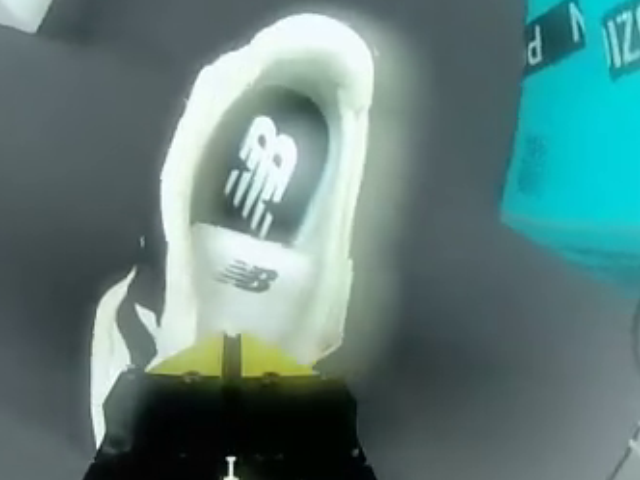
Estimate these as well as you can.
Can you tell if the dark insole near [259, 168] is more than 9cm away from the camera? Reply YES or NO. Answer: YES
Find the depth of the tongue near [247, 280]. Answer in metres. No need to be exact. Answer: 0.16m
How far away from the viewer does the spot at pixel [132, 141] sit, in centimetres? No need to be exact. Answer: 21cm
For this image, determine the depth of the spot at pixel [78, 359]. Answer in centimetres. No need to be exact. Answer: 22cm
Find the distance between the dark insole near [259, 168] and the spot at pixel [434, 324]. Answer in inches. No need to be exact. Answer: 7in
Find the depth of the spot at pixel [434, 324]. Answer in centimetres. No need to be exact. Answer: 30cm
